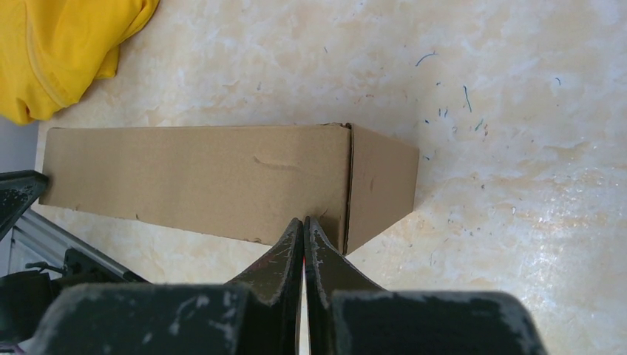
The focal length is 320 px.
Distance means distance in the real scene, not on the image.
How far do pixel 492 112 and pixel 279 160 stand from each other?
212 mm

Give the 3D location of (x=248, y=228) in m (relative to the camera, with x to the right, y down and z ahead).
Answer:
(-0.034, 0.025, 0.165)

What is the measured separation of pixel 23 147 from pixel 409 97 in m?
0.750

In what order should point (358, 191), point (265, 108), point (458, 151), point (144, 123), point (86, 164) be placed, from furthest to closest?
1. point (144, 123)
2. point (265, 108)
3. point (458, 151)
4. point (86, 164)
5. point (358, 191)

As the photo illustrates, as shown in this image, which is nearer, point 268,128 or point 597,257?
point 268,128

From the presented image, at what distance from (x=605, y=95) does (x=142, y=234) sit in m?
0.560

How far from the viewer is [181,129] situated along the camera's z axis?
0.188 metres

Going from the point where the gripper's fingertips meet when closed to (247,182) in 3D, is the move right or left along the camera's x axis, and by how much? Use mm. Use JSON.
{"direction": "left", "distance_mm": 30}

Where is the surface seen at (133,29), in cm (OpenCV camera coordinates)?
(-26.0, -21.6, 45.5)

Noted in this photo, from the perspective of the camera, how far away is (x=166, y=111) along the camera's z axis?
0.452 meters

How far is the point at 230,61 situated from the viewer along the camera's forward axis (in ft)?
1.306

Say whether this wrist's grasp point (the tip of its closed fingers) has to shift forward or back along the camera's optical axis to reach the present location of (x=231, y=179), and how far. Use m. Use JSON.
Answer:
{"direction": "forward", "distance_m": 0.021}

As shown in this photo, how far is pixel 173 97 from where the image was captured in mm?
445

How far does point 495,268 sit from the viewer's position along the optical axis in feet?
0.901

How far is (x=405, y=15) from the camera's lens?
11.93 inches

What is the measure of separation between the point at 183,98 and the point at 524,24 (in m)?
0.394

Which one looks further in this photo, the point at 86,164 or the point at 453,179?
the point at 453,179

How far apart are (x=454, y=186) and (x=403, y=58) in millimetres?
129

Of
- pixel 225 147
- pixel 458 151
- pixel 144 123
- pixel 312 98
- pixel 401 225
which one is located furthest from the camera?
pixel 144 123

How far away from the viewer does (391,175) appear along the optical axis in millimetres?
209

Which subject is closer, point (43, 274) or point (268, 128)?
point (268, 128)

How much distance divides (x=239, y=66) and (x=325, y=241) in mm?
338

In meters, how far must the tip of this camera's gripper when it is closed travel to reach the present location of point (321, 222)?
0.008

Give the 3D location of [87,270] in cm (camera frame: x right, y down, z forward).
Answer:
(-37.7, 15.1, 52.7)

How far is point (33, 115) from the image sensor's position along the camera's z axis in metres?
0.544

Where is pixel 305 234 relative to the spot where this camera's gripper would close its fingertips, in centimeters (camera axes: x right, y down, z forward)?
(0.1, 0.1, -2.5)

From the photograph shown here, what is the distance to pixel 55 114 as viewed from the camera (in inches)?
22.93
